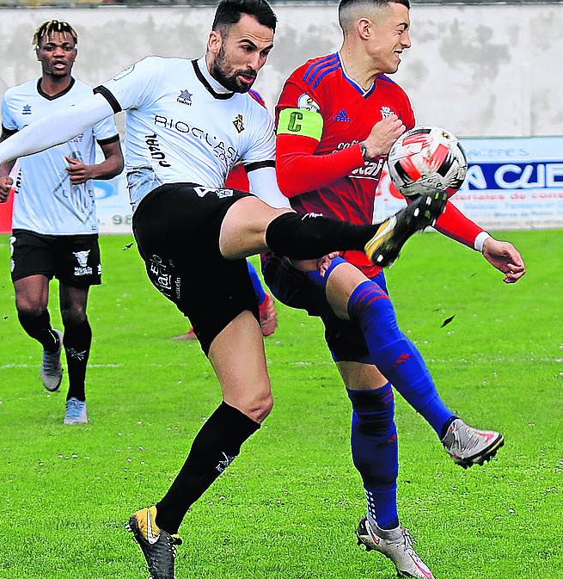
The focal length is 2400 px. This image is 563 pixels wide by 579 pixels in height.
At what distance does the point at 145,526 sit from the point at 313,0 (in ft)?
161

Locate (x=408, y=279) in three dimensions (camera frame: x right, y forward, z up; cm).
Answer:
(170, 3200, 14)

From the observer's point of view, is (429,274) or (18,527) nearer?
(18,527)

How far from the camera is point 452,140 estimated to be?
359 inches

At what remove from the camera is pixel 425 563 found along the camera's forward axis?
9.72 m

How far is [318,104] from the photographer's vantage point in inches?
390

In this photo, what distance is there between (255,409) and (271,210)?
32.2 inches

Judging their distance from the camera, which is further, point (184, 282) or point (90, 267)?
point (90, 267)

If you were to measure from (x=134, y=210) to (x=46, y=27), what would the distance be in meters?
6.65

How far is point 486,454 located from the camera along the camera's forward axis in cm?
817

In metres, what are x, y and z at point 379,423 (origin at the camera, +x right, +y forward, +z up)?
(0.40, 9.89, -0.55)

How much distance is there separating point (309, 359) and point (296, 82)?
1211 cm

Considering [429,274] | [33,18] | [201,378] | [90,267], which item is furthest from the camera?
[33,18]

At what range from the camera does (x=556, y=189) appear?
39.6 meters

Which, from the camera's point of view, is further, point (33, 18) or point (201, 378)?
point (33, 18)

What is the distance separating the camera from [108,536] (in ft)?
35.0

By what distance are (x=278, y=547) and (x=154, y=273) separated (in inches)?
58.7

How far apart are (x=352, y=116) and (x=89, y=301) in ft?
65.6

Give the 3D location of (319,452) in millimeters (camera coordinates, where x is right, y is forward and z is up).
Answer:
(224, 14240, -968)

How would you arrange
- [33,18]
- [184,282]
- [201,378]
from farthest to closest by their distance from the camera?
[33,18] → [201,378] → [184,282]

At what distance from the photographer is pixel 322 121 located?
32.6ft

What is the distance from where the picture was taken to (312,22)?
2192 inches

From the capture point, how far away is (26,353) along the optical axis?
23.4m
